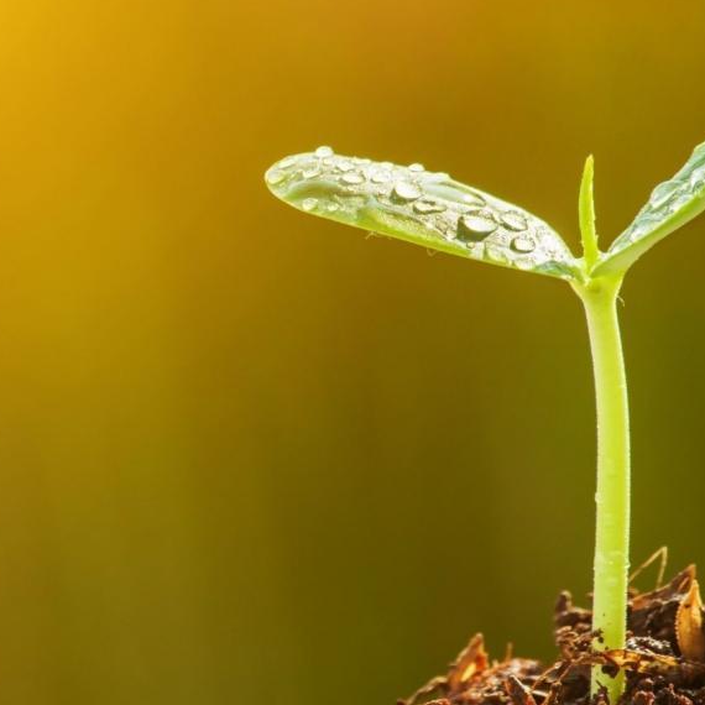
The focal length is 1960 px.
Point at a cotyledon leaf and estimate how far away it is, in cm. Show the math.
Location: (419, 210)
Opposite edges: (272, 167), (579, 264)
Apparent size = sqrt((579 - 272)^2 + (264 - 167)^2) = 322 px
True size ≈ 2.5 cm
Distance from the camera = focal length * true size / apparent size = 1960 * 2.5 / 322 = 15.2 cm
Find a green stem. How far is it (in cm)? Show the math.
Location: (611, 474)
Opposite edges: (604, 280), (614, 700)
Apparent size = sqrt((614 - 604)^2 + (700 - 280)^2) = 420 px
True size ≈ 3.3 cm
Distance from the camera = focal length * true size / apparent size = 1960 * 3.3 / 420 = 15.4 cm
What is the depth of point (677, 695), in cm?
15.8
